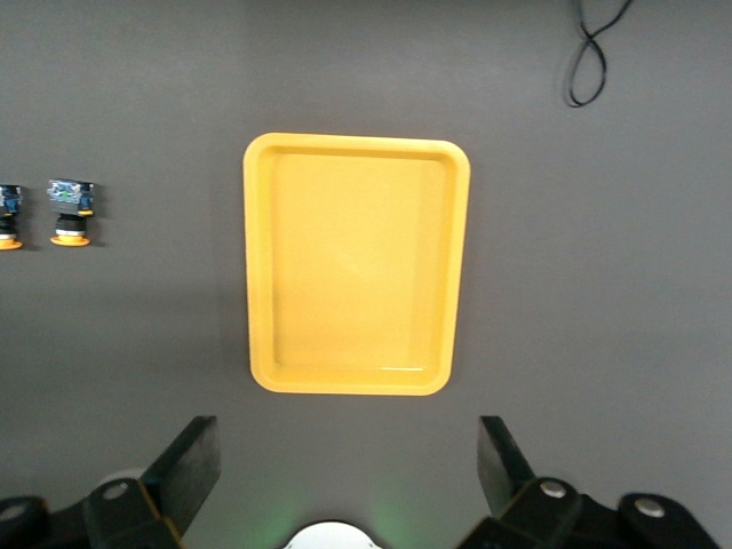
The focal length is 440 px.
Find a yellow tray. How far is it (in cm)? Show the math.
Pixel: (355, 228)
Opposite edges: (348, 393), (357, 138)
Size in pixels = √((357 - 348)² + (393 - 138)²) = 255 px
Actual size ≈ 33.4 cm
Depth = focal length · actual size / size in pixels = 440 · 33.4 / 255 = 57.6 cm
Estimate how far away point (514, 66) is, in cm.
52.3
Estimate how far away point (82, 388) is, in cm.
62.1
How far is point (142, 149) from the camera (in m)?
0.54
